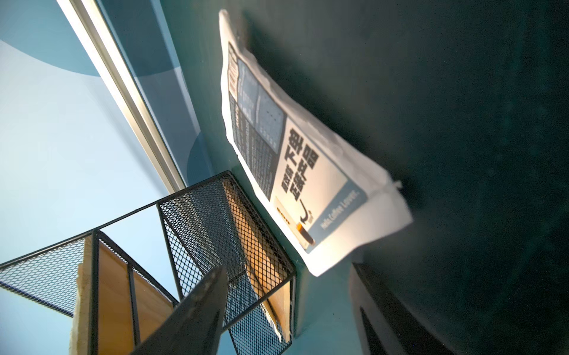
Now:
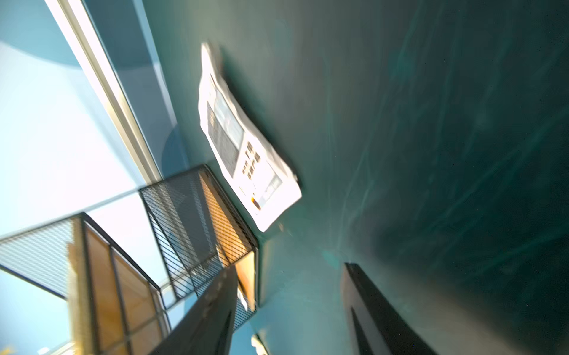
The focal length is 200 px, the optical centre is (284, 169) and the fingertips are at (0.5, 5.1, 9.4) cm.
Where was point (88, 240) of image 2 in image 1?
[100, 261]
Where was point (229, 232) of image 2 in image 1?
[258, 251]
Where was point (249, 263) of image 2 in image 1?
[285, 292]
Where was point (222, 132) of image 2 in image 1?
[250, 130]
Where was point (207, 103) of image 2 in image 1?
[229, 95]
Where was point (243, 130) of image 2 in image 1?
[283, 111]
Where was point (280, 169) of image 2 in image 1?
[359, 172]
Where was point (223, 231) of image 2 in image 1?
[251, 249]
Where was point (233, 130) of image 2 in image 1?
[266, 119]
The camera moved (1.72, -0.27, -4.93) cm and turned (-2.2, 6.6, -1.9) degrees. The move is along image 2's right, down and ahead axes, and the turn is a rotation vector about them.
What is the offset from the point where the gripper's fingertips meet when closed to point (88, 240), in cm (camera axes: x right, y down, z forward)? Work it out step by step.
In image 1: (100, 261)
Lens distortion: small
Without the rotation = (100, 261) rotated by (2.2, -6.6, 1.9) degrees = (53, 256)
Disparity in x = 53 - 88 = -35 px
Pixels from centre = 53 - 284 = -231 px
Depth = (focal length × move right - pixels from centre × move ahead) / disparity = (200 × 1.72 - (-231) × (-4.93)) / (-35) = (344 - 1138.83) / (-35) = -794.83 / (-35) = 22.7 cm
Right of the camera ≈ -22.3 cm
Down from the camera ≈ 7.6 cm
Offset = (right, down, depth) - fingertips = (-22.3, 7.6, 22.7) - (0.5, 5.1, 9.4) = (-22.8, 2.5, 13.3) cm
Would closing now pinch that exact spot? no
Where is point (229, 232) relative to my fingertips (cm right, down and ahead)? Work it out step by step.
In image 1: (258, 251)
Lens distortion: small
Without the rotation = (258, 251) rotated by (2.2, -6.6, 1.9) degrees = (232, 243)
Disparity in y = 243 - 232 = 11 px
Pixels from centre = 243 - 169 = 74 px
Depth = (focal length × move down - pixels from centre × move ahead) / disparity = (200 × (-0.27) - 74 × (-4.93)) / 11 = (-54 - (-364.82)) / 11 = 310.82 / 11 = 28.3 cm
Right of the camera ≈ -7.8 cm
Down from the camera ≈ 8.3 cm
Offset = (right, down, depth) - fingertips = (-7.8, 8.3, 28.3) - (0.5, 5.1, 9.4) = (-8.3, 3.2, 18.9) cm
Would closing now pinch that exact spot? no
